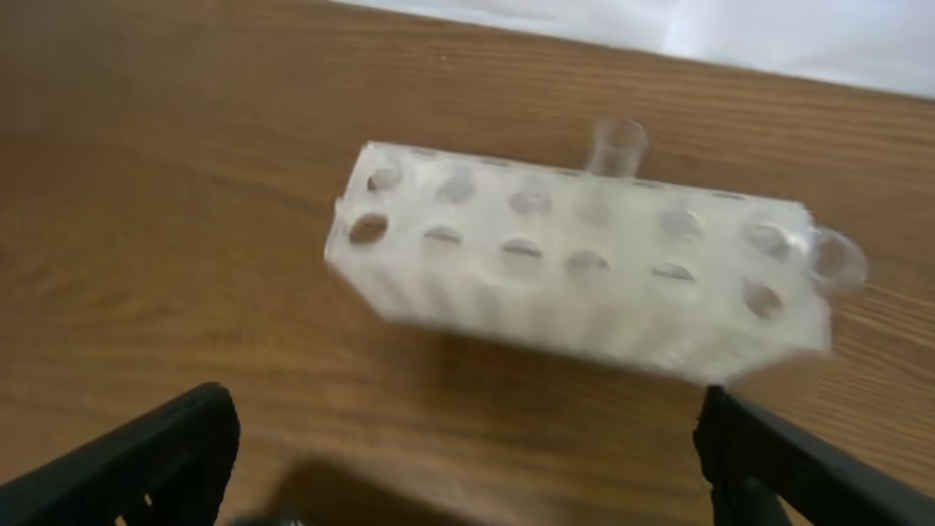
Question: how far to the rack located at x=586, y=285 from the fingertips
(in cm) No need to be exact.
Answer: 9

